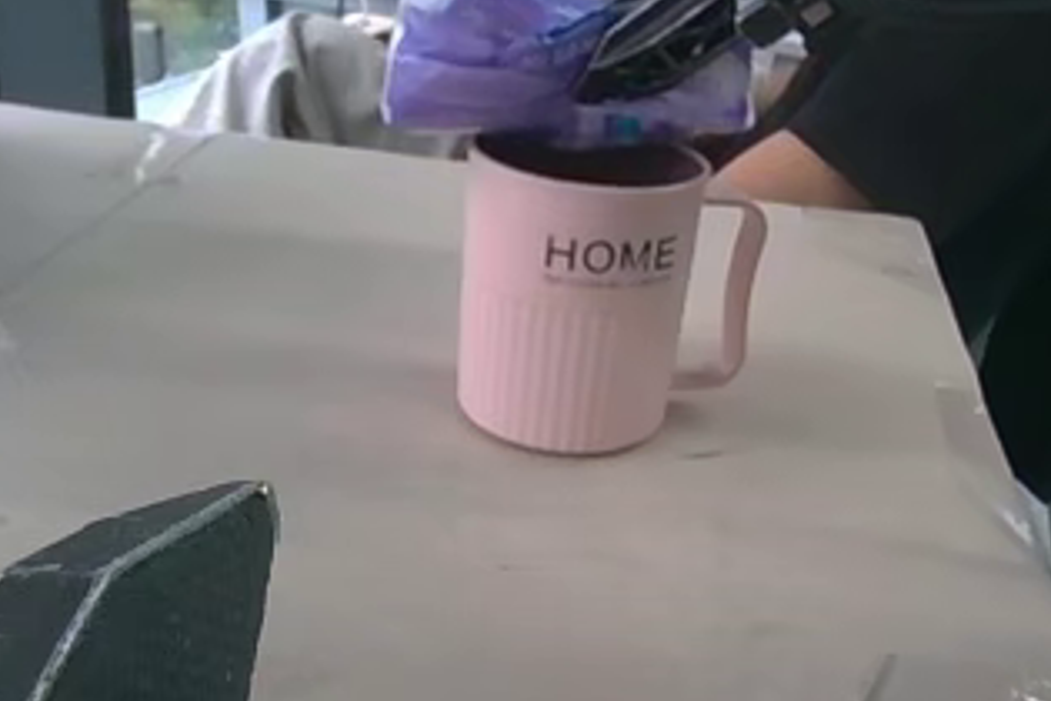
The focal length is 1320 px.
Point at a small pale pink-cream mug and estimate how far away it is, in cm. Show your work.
Position in the image: (585, 238)
Endpoints: (602, 452), (620, 148)
Size in pixels = sqrt((620 - 602)^2 + (452 - 148)^2) = 305 px
True size: about 9.9 cm
Depth = focal length * true size / size in pixels = 1320 * 9.9 / 305 = 42.8 cm
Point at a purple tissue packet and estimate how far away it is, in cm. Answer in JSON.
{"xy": [495, 41], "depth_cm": 38.4}
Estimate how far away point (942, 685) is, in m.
0.351
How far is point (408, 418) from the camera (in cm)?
44.7
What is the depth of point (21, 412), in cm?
42.8
